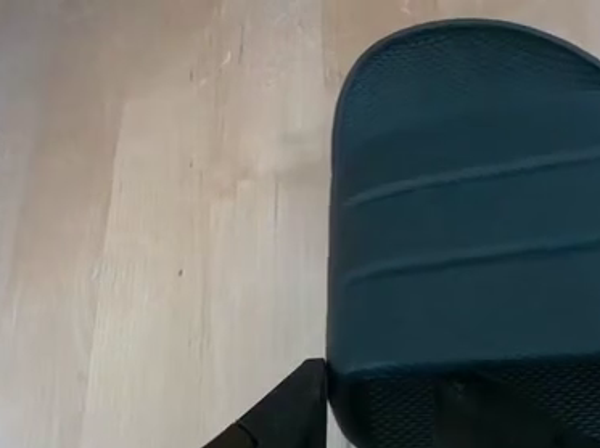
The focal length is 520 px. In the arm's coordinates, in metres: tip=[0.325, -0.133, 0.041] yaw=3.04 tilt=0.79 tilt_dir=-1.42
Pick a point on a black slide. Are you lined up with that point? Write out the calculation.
Black slide: at (578, 339)
Going straight down, the gripper lands at: (368, 384)
Gap right in the image ≈ 0.039 m
Gap up in the image ≈ 0.003 m
Image right, in the arm's axes = (cos(yaw), sin(yaw)) = (cos(3.04), sin(3.04)) = (-0.995, 0.101)
Image up, in the arm's axes = (-sin(yaw), cos(yaw)) = (-0.101, -0.995)
Move = gap right * image right + gap up * image up = 0.039 * (-0.995, 0.101) + 0.003 * (-0.101, -0.995) = (-0.039, 0.001) m
Goal = tip + move = (0.325, -0.133) + (-0.039, 0.001) = (0.286, -0.132) m
Length of the move = sqrt((-0.039)^2 + 0.001^2) = 0.039 m
Lined up (within 0.02 m)? 0.039 >= 0.02, so no
